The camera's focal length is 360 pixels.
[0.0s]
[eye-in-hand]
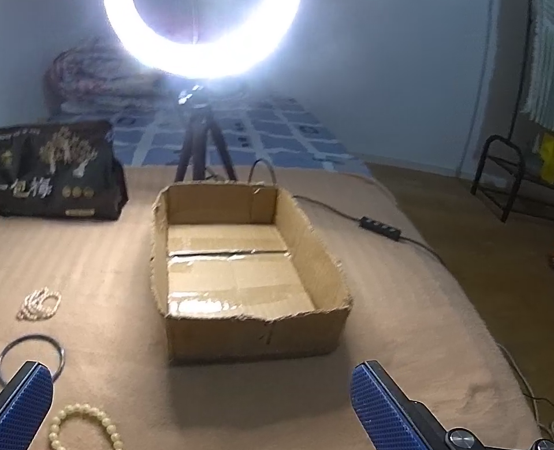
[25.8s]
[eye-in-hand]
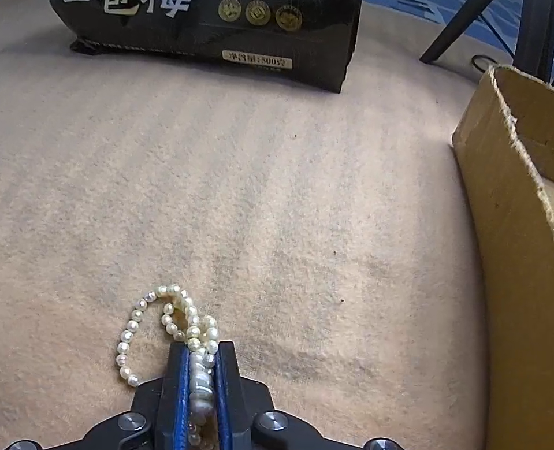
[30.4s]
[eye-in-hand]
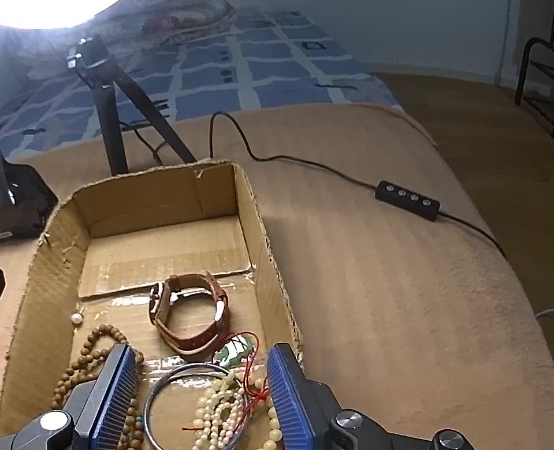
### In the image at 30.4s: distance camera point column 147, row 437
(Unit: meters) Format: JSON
{"estimate_m": 0.18}

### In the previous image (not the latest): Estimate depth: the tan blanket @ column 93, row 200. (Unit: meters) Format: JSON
{"estimate_m": 0.15}

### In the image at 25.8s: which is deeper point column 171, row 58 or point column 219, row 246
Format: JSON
{"estimate": "point column 171, row 58"}

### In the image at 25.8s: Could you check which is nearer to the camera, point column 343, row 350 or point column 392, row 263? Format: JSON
{"estimate": "point column 343, row 350"}

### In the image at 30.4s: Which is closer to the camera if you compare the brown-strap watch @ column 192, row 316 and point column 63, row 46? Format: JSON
{"estimate": "brown-strap watch @ column 192, row 316"}

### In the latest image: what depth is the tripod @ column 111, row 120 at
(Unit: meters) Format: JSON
{"estimate_m": 0.30}

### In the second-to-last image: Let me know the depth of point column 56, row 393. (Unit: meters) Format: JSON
{"estimate_m": 0.10}

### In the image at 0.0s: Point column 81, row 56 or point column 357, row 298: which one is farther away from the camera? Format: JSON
{"estimate": "point column 81, row 56"}

